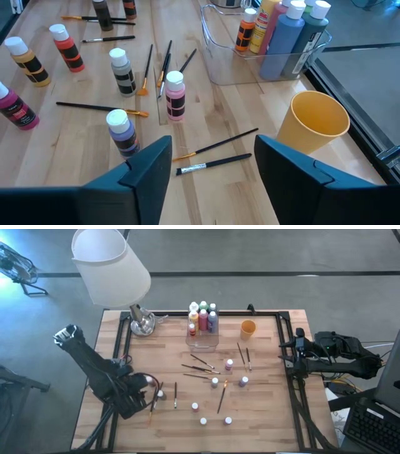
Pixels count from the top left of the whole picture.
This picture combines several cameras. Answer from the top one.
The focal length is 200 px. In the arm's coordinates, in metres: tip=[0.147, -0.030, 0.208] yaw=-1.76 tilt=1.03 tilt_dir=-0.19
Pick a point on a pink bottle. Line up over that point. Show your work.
Pink bottle: pixel (175, 94)
Going straight down, the gripper lands at: (203, 223)
Gap right in the image: about -0.048 m
Gap up in the image: about 0.174 m
Image right, in the arm's axes = (cos(yaw), sin(yaw)) = (cos(-1.76), sin(-1.76)) = (-0.188, -0.982)
Image up, in the arm's axes = (-sin(yaw), cos(yaw)) = (0.982, -0.188)
Move = gap right * image right + gap up * image up = -0.048 * (-0.188, -0.982) + 0.174 * (0.982, -0.188) = (0.180, 0.014) m
Target = tip + move = (0.147, -0.030) + (0.180, 0.014) = (0.327, -0.016) m
Length of the move = sqrt(0.180^2 + 0.014^2) = 0.181 m
Already lined up (within 0.02 m)? 0.181 >= 0.02, so no
